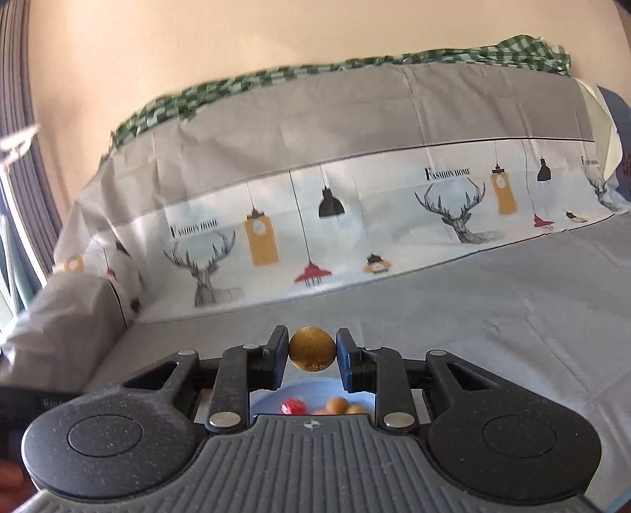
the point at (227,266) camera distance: 67.6 centimetres
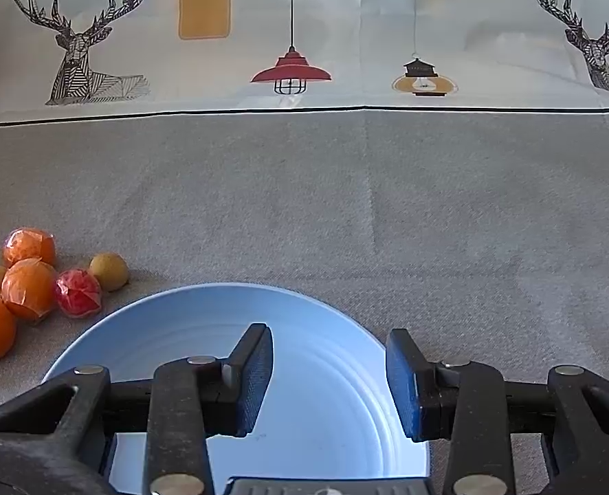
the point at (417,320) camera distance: 30.5 centimetres
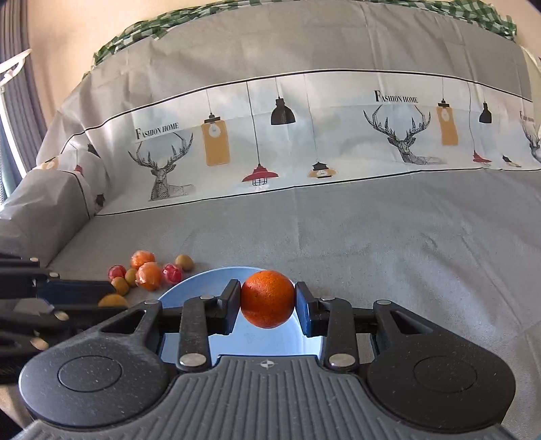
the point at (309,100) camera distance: 53.8 centimetres
